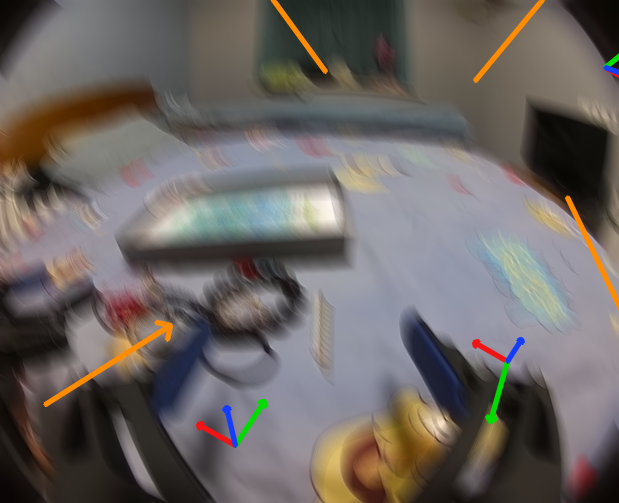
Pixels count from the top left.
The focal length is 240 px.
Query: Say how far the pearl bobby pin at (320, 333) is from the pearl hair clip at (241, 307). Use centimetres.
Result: 7.5 cm
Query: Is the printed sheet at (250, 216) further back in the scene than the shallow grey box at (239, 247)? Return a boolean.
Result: True
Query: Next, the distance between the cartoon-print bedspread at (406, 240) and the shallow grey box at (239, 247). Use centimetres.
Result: 19.1 cm
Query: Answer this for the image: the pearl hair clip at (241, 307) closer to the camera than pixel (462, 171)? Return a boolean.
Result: True
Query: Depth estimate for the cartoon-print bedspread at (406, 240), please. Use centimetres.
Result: 26.8 cm
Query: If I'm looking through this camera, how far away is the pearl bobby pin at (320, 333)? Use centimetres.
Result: 17.0 cm
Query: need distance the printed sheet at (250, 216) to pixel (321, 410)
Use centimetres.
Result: 28.7 cm
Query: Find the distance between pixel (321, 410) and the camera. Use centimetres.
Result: 12.1 cm
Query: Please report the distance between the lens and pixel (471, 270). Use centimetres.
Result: 21.4 cm
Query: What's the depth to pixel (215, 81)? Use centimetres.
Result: 183.2 cm
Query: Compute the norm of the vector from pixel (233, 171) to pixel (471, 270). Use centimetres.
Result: 55.4 cm
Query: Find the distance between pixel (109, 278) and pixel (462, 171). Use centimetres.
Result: 80.9 cm
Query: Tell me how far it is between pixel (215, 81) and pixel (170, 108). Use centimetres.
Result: 111.1 cm
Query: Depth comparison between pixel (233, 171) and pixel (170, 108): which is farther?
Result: Pixel (170, 108)
